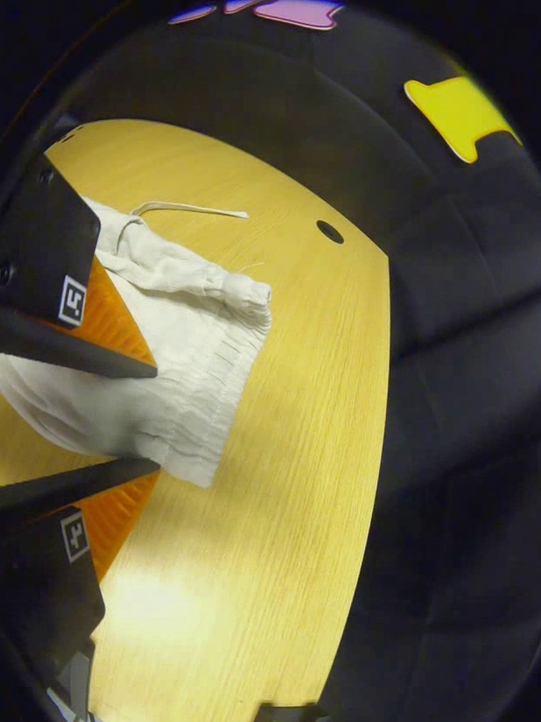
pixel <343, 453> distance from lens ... 8.8in.
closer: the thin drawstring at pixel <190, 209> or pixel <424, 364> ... The thin drawstring at pixel <190, 209>.
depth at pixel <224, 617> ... 4.2in.
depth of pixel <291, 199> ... 16.7in.
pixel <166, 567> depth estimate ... 4.4in.
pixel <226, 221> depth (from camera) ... 12.0in.
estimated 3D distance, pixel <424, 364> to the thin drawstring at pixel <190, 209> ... 21.8in.
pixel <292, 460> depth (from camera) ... 7.6in.
